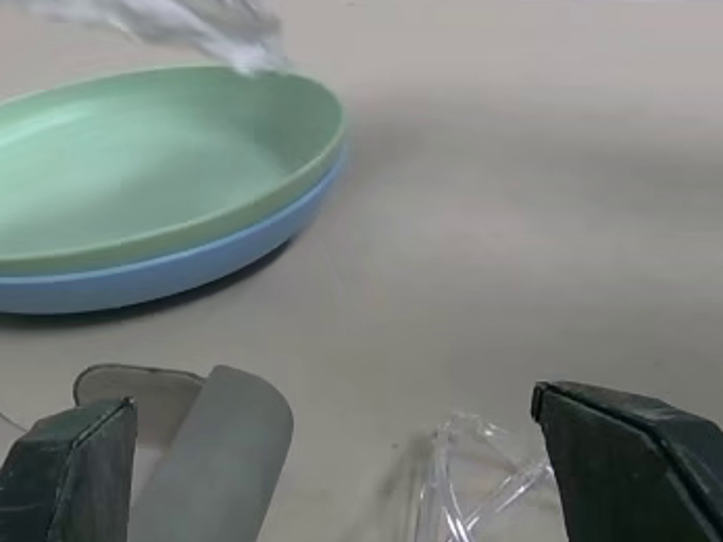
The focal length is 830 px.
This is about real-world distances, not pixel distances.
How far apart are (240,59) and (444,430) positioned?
0.118 m

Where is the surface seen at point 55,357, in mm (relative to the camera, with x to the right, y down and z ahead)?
(-94, 27, 243)

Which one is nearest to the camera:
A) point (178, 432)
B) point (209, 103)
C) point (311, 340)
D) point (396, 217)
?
point (178, 432)

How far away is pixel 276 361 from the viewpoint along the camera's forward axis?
244 millimetres

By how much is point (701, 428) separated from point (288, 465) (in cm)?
14.0

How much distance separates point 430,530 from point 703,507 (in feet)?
0.415

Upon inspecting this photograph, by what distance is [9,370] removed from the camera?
237 mm

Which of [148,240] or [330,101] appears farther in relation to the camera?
[330,101]

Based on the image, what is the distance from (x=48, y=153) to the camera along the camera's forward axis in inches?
14.74

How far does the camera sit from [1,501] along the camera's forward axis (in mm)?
67

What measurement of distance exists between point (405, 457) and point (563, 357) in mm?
65

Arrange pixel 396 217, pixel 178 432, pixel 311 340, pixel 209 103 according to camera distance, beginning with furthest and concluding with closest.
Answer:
pixel 209 103 → pixel 396 217 → pixel 311 340 → pixel 178 432

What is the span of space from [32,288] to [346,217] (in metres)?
0.124

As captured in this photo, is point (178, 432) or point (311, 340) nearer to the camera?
point (178, 432)

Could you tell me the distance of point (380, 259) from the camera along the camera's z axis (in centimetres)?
29.7

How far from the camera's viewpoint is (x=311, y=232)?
1.029 feet

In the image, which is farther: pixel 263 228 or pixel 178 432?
pixel 263 228

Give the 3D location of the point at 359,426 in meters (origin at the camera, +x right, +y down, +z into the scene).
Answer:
(-0.001, 0.042, 0.221)

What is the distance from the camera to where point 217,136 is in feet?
1.258

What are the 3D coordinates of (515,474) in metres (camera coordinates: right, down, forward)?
(0.038, 0.051, 0.207)

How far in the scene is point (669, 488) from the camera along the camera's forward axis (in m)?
0.075

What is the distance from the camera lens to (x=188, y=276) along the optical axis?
0.269m

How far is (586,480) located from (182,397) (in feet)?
0.459
